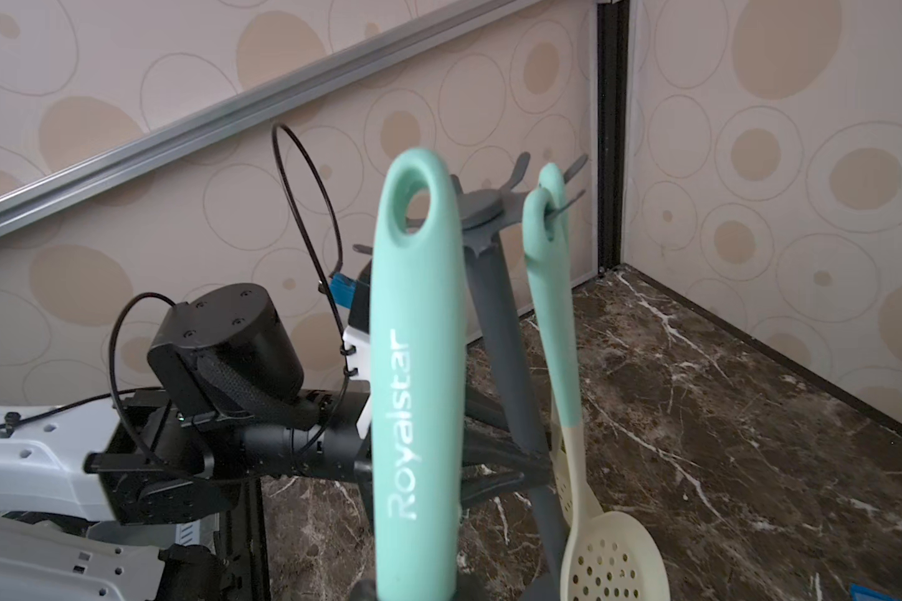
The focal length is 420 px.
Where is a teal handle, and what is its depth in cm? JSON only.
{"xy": [417, 283], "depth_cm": 7.5}
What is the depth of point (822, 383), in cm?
51.1
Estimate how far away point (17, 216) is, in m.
0.445
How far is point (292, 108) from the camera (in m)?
0.507
